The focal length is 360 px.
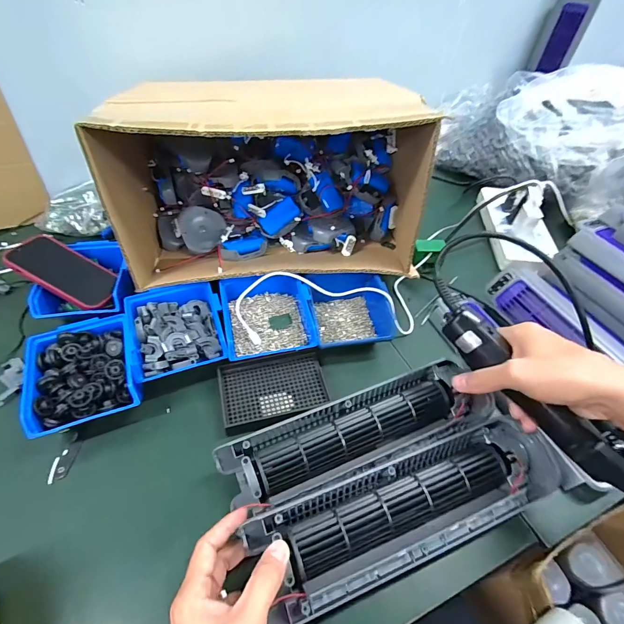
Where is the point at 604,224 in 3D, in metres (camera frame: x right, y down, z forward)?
(0.424, -0.127, 0.538)

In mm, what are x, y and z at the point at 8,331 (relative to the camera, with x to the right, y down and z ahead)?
(-460, 29, 533)

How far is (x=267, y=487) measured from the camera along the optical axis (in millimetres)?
355

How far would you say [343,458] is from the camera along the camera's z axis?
0.380 meters

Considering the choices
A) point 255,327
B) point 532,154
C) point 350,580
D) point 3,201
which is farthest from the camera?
point 532,154

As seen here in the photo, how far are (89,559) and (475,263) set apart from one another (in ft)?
2.208

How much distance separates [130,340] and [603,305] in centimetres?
64.7

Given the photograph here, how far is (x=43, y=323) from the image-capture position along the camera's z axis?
1.819ft

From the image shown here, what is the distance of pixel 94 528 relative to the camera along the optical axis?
37.3 cm

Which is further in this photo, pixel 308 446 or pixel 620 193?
pixel 620 193

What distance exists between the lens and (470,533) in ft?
1.129

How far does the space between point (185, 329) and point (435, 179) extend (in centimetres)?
70.5

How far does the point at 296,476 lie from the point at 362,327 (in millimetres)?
243

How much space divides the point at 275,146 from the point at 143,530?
1.956 ft

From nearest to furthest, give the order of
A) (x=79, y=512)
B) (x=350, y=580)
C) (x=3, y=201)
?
(x=350, y=580) < (x=79, y=512) < (x=3, y=201)

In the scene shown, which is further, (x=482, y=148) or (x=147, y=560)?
(x=482, y=148)

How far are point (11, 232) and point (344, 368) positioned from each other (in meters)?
0.700

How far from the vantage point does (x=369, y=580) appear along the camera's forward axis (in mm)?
307

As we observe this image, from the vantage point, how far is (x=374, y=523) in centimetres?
33.2

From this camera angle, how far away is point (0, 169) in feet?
2.058

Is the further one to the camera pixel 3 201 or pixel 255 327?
pixel 3 201

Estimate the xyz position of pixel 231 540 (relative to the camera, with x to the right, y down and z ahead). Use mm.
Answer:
(-77, 219, 341)

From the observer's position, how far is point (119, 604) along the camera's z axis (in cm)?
33.4
